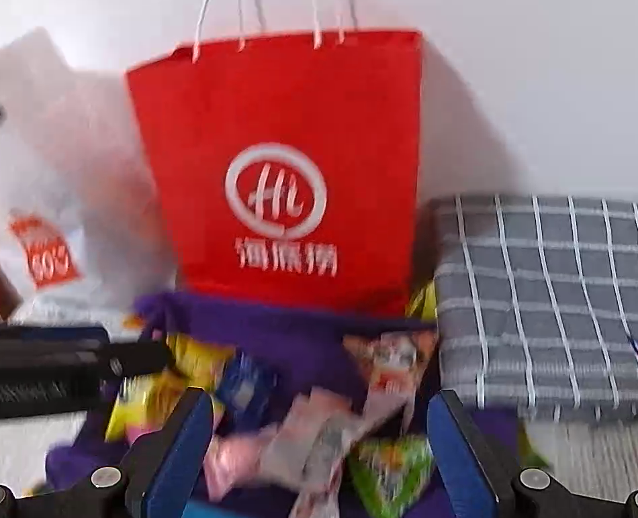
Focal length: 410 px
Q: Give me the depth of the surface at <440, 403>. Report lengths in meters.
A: 0.100 meters
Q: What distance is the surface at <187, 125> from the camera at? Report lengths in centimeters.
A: 30.3 centimeters
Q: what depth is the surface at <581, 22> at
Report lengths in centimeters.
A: 28.1 centimeters
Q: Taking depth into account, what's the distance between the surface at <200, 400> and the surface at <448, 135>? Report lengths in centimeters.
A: 36.6 centimeters
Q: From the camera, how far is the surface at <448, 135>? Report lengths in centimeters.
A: 38.7 centimeters
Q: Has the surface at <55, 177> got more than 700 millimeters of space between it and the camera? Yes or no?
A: no
